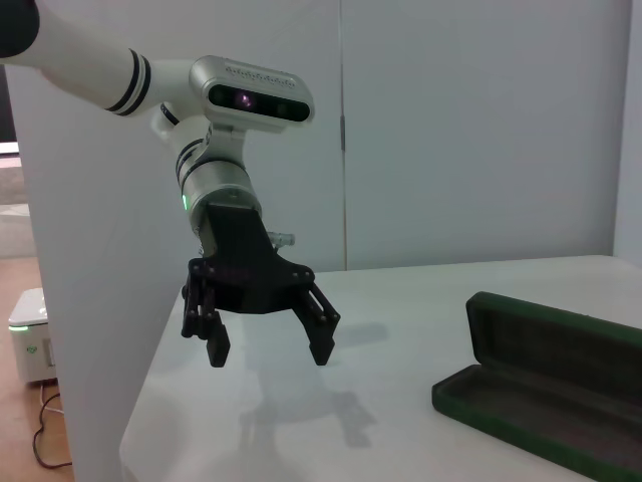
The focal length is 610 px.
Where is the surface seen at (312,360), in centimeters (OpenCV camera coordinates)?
(-1.4, 10.5, 53.7)

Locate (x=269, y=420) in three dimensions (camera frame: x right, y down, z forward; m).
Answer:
(-0.043, 0.131, 0.448)

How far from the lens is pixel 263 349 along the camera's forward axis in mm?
559

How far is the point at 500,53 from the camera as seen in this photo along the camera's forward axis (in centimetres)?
75.1

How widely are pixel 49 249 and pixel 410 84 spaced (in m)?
0.479

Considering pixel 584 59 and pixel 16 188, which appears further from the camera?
pixel 16 188

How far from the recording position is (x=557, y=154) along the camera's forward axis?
2.645 ft

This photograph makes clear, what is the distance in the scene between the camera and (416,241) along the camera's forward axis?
806mm

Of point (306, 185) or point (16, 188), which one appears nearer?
point (306, 185)

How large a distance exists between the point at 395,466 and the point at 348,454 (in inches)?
1.30

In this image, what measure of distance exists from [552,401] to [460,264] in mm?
366

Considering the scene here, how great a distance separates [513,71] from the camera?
761 mm

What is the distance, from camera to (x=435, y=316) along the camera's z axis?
0.634m

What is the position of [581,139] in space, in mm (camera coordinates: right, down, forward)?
(333, -136, 806)

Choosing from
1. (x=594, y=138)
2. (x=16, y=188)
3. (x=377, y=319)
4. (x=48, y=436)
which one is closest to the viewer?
(x=377, y=319)

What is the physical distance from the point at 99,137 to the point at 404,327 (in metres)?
0.409

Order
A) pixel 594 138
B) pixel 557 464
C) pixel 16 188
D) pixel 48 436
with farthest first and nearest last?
pixel 16 188 > pixel 48 436 > pixel 594 138 > pixel 557 464

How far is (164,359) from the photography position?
21.33 inches

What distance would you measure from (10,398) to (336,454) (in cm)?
174.5

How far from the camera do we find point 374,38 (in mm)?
720

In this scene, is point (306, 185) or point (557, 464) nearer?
point (557, 464)

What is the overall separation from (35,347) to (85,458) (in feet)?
4.048

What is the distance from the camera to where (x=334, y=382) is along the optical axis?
50.1cm
